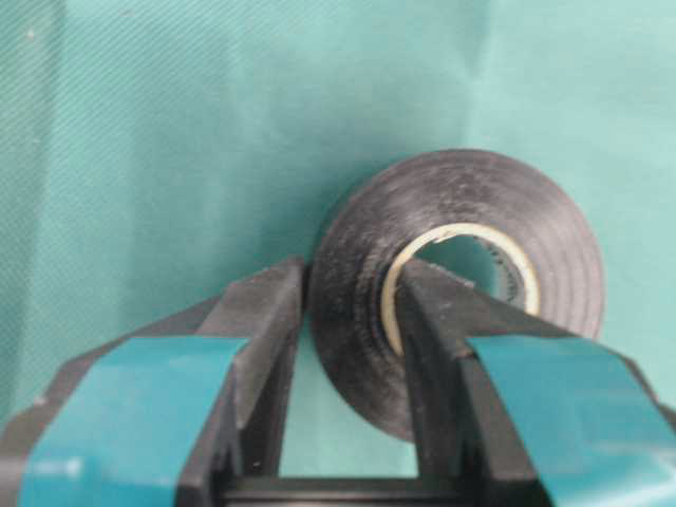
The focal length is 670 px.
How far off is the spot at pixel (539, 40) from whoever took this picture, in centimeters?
It's 18.7cm away.
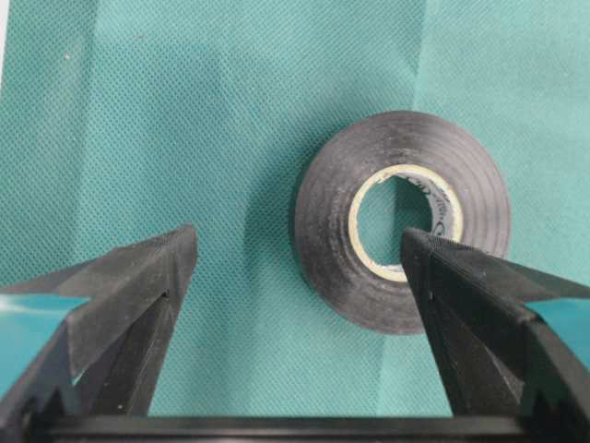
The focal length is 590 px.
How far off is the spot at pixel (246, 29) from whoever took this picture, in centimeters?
It's 19.6cm away.
